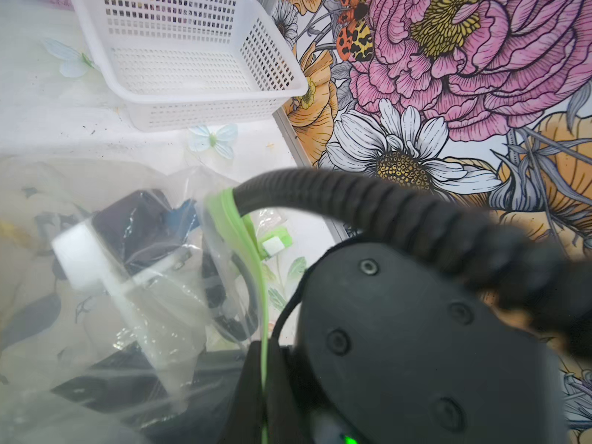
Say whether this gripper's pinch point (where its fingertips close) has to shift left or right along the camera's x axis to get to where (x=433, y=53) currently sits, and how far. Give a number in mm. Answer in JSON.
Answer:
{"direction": "right", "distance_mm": 218}

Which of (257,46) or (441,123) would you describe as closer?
(441,123)

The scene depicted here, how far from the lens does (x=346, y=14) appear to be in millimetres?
482

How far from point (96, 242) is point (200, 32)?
1.868 feet

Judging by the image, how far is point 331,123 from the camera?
22.42 inches

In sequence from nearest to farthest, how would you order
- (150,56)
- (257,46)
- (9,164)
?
(9,164)
(150,56)
(257,46)

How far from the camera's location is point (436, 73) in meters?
0.406

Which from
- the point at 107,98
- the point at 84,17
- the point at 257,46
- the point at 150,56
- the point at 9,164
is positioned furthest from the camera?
the point at 257,46

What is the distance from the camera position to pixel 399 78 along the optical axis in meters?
0.445

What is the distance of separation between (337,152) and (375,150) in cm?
9.2

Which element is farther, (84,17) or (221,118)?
(221,118)

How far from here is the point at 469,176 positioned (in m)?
0.412

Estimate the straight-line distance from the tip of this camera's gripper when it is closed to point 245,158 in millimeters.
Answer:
422

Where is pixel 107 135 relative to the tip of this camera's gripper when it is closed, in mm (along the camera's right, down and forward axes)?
(-282, -173, 255)

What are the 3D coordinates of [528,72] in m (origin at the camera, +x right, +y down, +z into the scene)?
(0.283, -0.173, 0.339)

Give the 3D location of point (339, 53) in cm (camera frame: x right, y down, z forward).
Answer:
(8.5, -32.3, 51.3)

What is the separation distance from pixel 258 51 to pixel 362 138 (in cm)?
29.1

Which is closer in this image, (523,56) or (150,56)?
(523,56)

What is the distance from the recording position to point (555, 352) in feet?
0.232

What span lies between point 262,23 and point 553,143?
1.716 feet

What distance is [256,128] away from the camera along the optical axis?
0.522m

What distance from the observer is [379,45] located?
1.490 feet

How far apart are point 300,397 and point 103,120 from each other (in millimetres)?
463

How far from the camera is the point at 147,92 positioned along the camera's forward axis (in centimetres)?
41.2

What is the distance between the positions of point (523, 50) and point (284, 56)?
1.201 ft

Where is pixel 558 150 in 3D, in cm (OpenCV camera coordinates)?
(31.4, -8.2, 34.0)
